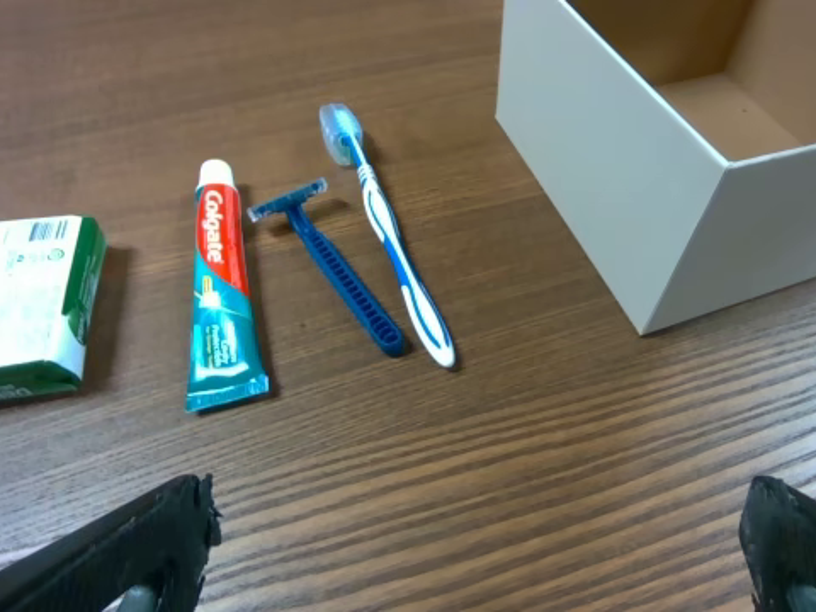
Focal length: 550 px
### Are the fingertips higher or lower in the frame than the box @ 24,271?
Lower

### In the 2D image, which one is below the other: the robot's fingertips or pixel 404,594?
Pixel 404,594

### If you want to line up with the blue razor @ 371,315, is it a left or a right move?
Left

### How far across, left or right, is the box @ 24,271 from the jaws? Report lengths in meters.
Left by 0.201 meters

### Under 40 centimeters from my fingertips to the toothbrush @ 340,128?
Yes

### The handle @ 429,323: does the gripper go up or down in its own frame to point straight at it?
Down

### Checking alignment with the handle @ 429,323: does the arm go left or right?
Left

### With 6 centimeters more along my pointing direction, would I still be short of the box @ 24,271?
Yes

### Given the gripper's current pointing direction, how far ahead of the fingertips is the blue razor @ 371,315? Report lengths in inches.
Approx. 6.2 inches

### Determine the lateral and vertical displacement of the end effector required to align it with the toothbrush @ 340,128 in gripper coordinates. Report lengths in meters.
Left by 0.080 meters, up by 0.026 meters

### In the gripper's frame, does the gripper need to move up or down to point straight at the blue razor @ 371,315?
Down

